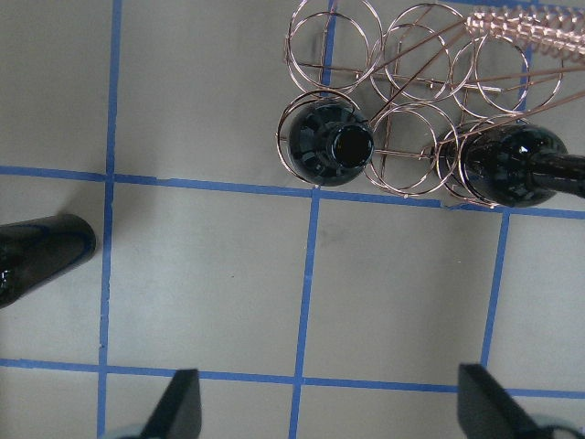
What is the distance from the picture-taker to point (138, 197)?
502 mm

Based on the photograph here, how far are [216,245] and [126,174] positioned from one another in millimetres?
134

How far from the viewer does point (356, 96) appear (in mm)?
499

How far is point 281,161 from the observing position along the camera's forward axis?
1.652ft

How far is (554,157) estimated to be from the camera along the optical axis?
317mm

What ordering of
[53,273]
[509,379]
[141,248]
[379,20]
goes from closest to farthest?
[53,273], [379,20], [141,248], [509,379]

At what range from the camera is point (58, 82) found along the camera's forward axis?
481 millimetres

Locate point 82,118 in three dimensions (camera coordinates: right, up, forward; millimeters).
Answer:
(-249, 114, 487)

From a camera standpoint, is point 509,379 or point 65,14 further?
point 509,379

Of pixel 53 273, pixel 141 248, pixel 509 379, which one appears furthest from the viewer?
pixel 509 379

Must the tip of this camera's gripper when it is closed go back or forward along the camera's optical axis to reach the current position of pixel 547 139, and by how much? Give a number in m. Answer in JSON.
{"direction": "forward", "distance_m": 0.187}

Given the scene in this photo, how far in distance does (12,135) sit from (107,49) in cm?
14.9

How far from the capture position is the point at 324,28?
0.487 meters

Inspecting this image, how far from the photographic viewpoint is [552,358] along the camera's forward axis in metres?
0.550

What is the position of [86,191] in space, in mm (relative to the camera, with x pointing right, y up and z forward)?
(-250, 30, 498)

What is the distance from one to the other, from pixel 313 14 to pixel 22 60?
33.5 cm

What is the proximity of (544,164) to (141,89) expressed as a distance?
418 millimetres

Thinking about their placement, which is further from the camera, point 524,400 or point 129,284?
point 524,400

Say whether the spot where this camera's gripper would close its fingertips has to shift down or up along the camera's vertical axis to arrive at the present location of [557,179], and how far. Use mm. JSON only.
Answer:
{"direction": "up", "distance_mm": 87}

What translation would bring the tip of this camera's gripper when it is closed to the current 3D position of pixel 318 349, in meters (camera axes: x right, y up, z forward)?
(0.015, -0.109, 0.375)

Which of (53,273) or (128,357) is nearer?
(53,273)

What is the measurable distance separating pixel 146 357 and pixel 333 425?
0.254 m

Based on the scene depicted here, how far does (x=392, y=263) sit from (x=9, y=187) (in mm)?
467

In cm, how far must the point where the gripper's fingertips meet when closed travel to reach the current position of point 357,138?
14.3

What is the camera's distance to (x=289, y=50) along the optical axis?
18.17 inches

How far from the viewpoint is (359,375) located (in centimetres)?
54.1

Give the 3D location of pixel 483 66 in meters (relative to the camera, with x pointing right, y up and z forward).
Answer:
(0.221, 0.179, 0.503)
